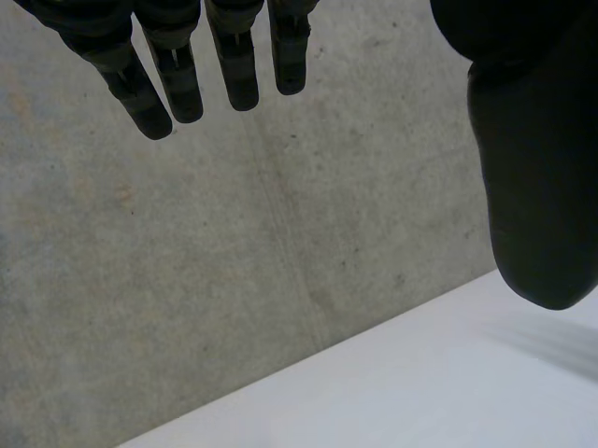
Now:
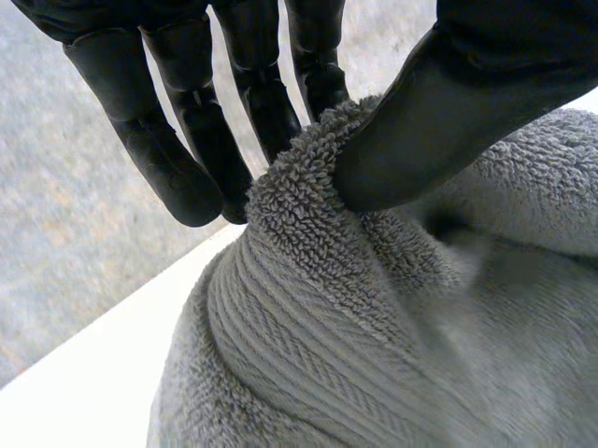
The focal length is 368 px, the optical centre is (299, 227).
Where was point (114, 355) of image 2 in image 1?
out of view
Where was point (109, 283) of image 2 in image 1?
[165, 400]
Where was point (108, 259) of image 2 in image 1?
[172, 378]
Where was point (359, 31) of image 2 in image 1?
[435, 219]
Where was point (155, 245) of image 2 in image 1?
[214, 374]
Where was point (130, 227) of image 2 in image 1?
[199, 353]
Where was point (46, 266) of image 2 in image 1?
[121, 373]
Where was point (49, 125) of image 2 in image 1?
[165, 258]
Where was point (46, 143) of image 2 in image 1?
[158, 271]
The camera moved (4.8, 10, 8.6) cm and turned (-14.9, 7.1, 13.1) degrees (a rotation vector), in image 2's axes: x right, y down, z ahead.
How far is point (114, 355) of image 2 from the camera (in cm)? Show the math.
Match in image 1: out of view, so can't triangulate
Depth by eye ≈ 51.2 cm
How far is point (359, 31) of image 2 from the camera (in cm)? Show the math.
Match in image 1: (435, 219)
Lens distortion: small
With the camera's turn undone = (435, 219) rotated by (14.9, -7.1, -13.1) degrees = (374, 97)
Parallax in y = 97 − 31 = 66 px
Pixels from centre = 97 − 227 = -130 px
Depth = (focal length × move down − pixels from centre × move ahead) / parallax = (368 × 10 − (-130) × 8.6) / 66 = (3680 − (-1118)) / 66 = 4798 / 66 = 72.7 cm
